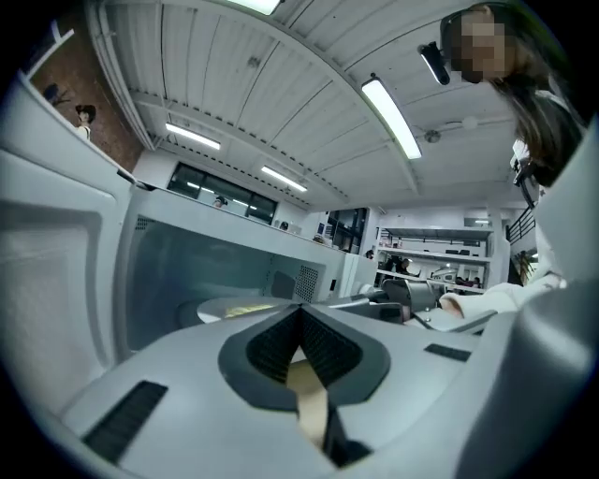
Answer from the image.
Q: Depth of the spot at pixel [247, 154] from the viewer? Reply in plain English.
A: The camera is 10.7 feet from the spot at pixel [247, 154].
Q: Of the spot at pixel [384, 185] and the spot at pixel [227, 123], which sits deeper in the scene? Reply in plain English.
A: The spot at pixel [384, 185] is more distant.
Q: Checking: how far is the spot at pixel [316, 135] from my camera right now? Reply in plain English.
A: The depth is 7.6 feet.
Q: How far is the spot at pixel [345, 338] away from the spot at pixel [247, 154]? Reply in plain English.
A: 13.7 feet or so.
